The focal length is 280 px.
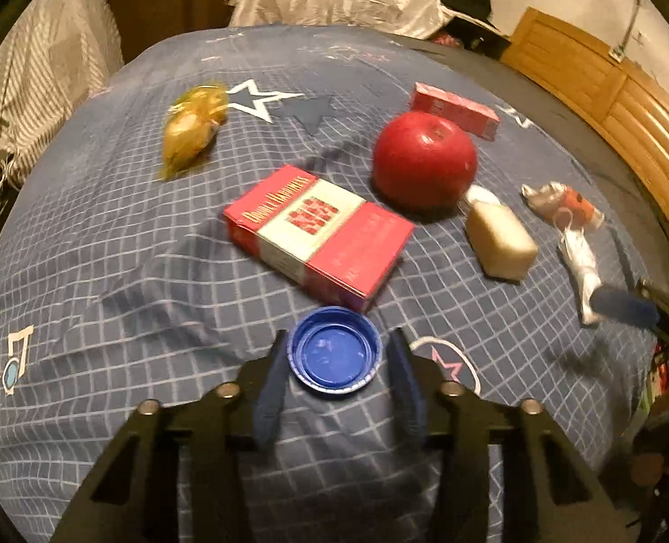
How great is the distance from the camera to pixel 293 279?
5.12 inches

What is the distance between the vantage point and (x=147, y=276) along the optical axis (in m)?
0.122

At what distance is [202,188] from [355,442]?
173 millimetres

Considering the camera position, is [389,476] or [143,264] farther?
[143,264]

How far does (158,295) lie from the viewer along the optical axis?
11.8cm

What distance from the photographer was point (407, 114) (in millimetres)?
152

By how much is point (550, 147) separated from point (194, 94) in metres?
0.562

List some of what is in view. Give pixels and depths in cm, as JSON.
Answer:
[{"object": "round blue plastic bottle cap", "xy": [334, 349], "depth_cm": 10.8}, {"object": "checked blue bedspread", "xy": [114, 254], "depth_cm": 12.8}]

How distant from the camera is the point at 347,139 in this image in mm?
210

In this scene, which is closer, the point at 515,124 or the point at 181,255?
the point at 181,255

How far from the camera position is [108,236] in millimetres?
135

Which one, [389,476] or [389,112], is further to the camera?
[389,112]

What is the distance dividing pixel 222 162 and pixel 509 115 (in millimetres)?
546

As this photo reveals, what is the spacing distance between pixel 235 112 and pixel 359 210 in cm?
19.9

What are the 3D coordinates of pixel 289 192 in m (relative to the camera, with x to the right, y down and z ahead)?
(-0.023, -0.041, 0.137)

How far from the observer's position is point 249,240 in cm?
12.9

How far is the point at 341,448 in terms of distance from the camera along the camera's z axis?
9.3 centimetres

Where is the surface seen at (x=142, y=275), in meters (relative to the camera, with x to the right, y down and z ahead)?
(-0.103, 0.002, 0.122)
